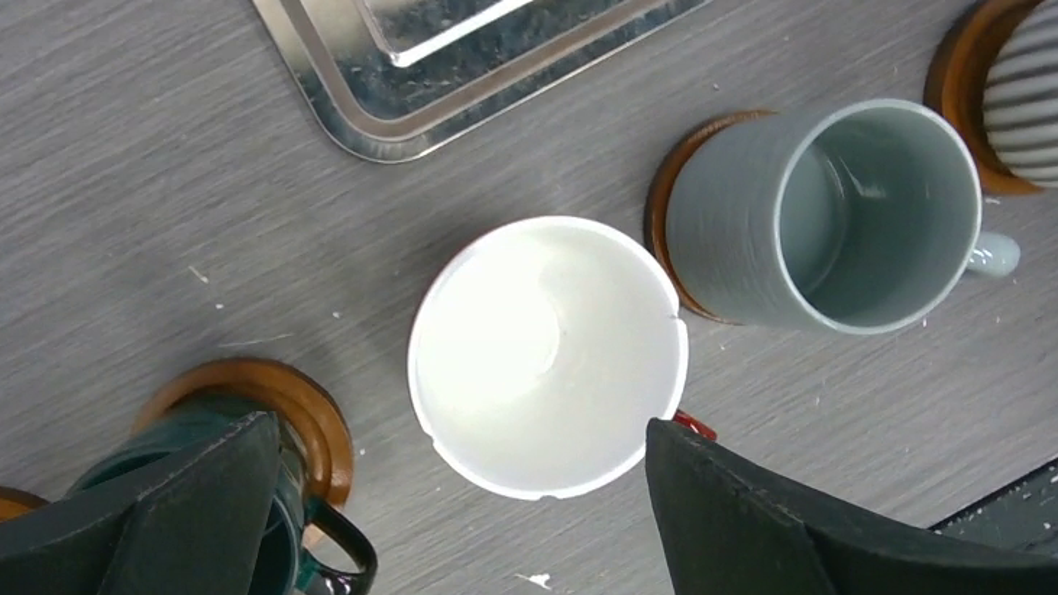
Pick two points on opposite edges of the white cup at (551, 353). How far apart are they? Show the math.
True span ≈ 11.1 cm
Edge pixels: (445, 461), (650, 255)
Apparent span = √((650 - 445)² + (461 - 255)²) = 291 px
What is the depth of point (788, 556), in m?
0.082
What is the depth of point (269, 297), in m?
0.306
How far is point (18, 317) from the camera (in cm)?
29.0
